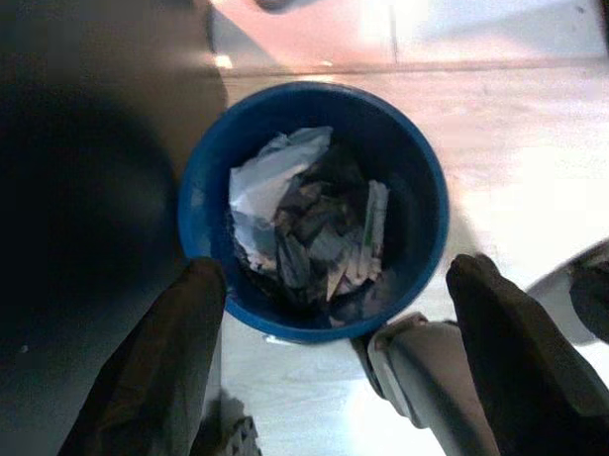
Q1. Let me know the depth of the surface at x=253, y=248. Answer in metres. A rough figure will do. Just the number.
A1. 0.49

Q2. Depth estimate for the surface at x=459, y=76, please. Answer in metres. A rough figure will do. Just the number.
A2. 0.73

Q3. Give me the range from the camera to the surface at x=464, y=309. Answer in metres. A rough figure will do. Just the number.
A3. 0.09

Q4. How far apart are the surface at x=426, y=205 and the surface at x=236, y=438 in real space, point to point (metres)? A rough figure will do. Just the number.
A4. 0.38

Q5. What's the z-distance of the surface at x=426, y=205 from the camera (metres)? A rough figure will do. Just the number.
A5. 0.46

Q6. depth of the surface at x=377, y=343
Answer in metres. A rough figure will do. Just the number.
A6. 0.39

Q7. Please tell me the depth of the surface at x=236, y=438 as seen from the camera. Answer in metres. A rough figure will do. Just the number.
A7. 0.52

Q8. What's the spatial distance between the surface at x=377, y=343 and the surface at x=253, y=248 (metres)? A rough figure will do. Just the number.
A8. 0.19

